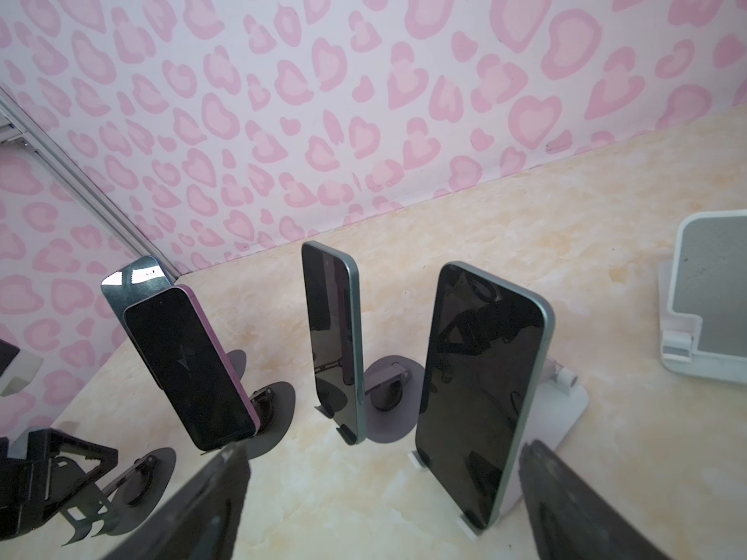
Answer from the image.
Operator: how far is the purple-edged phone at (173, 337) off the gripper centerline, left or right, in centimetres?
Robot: Close to 18 centimetres to the left.
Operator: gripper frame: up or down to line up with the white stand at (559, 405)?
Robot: You'd move down.
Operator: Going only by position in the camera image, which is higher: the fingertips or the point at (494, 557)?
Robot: In the camera image, the fingertips appear higher than the point at (494, 557).
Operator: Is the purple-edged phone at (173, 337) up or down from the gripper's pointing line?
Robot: Move the gripper down.
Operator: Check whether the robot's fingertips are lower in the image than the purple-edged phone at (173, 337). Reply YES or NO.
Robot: YES.
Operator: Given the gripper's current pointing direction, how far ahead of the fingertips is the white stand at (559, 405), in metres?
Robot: Approximately 0.11 metres.
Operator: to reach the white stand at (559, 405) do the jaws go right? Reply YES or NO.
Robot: YES.
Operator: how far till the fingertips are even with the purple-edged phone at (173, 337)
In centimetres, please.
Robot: That'd be 17 centimetres.
